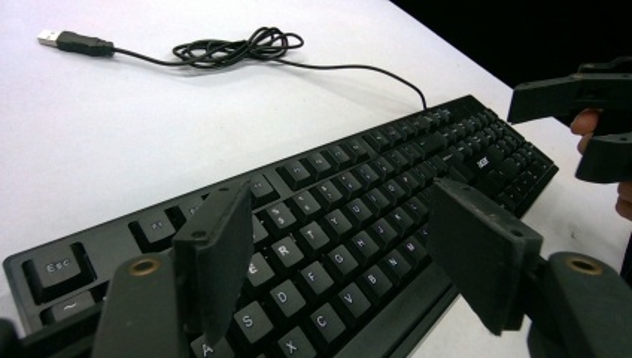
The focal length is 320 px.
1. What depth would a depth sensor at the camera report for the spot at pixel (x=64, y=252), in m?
0.128
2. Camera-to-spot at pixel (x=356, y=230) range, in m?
0.192
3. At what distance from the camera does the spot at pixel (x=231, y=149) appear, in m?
0.226
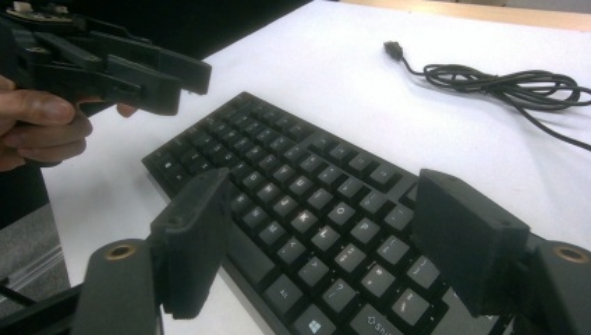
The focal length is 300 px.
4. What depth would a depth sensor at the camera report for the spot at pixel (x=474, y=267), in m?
0.071
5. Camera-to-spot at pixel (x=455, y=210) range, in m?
0.078
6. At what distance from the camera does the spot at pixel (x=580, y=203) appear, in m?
0.183
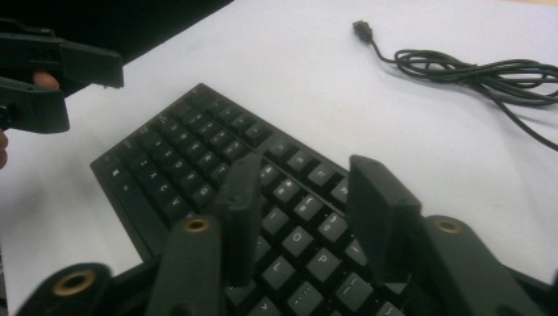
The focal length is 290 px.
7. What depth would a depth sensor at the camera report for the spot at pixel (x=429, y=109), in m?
0.224
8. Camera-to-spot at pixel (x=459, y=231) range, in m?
0.064
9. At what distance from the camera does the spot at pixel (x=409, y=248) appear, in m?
0.072
